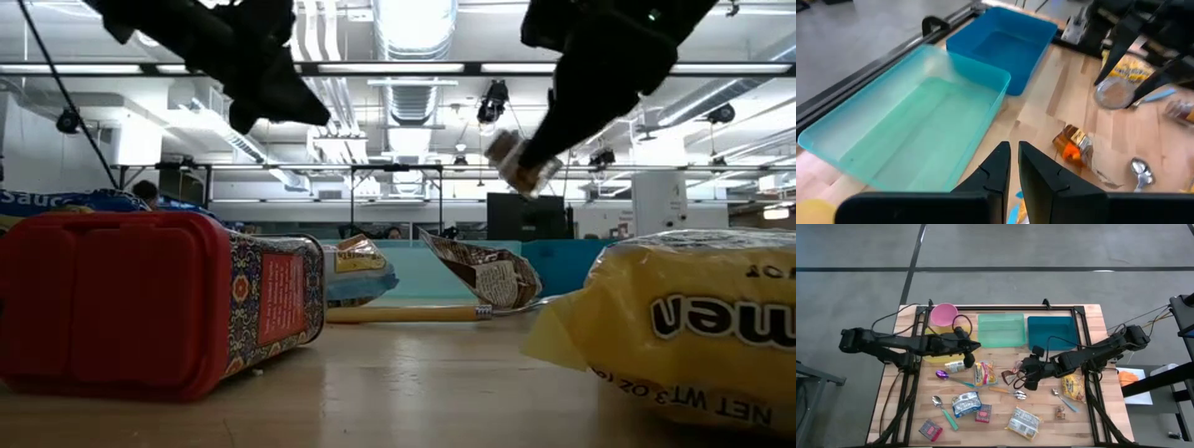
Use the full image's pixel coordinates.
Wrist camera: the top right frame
Q: how far is the green tray at pixel (914, 135) away from the gripper tips
A: Estimated at 10.4 inches.
